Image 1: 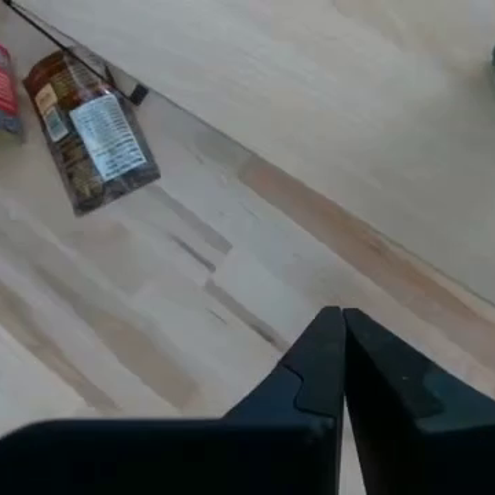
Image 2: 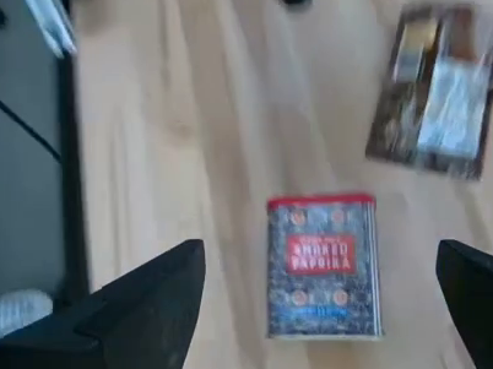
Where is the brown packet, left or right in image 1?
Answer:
left
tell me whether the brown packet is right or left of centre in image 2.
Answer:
right
